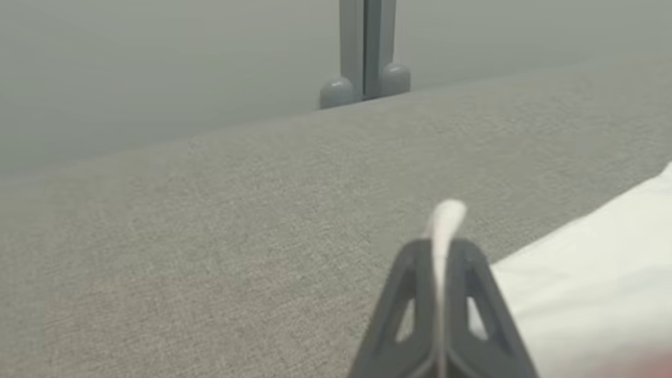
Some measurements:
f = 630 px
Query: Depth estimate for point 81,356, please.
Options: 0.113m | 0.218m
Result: 0.218m
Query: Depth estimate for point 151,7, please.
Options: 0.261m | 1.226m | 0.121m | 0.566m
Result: 0.566m
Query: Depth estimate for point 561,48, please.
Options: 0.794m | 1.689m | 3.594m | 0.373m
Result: 0.794m
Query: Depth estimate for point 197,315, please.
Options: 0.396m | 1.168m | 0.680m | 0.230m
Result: 0.230m
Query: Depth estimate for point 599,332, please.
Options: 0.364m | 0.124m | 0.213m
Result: 0.124m
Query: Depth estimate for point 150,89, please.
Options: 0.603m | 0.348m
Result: 0.603m
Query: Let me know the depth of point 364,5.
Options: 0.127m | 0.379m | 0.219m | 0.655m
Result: 0.655m
